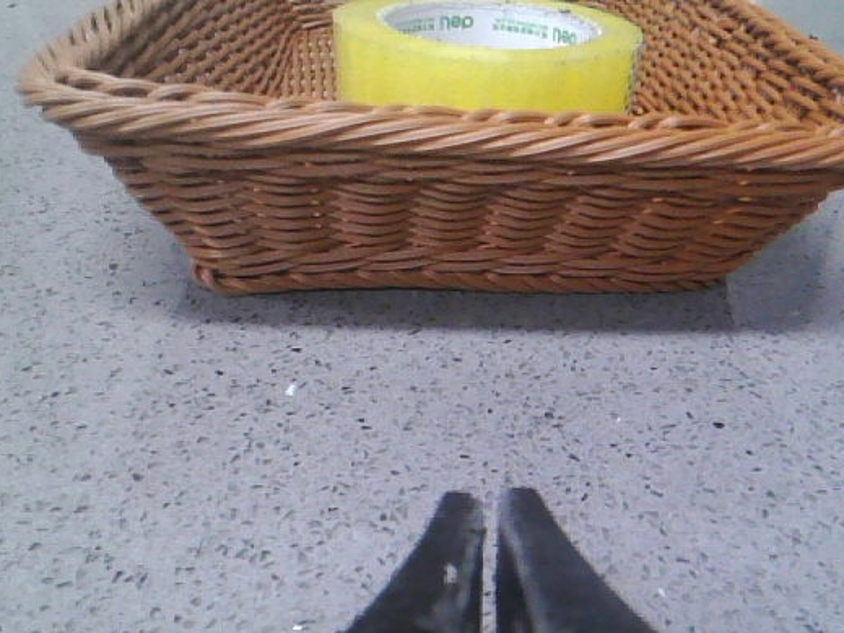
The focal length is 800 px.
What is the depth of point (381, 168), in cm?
20.3
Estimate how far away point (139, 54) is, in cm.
26.1
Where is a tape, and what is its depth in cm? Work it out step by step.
Location: (485, 54)
Edge pixels: (334, 50), (638, 58)
Span in the image = sqrt((638 - 334)^2 + (58 - 50)^2) = 304 px
True span ≈ 10.3 cm
Distance from the camera = focal length * true span / span in the image = 800 * 10.3 / 304 = 27.1 cm
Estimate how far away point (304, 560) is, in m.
0.168
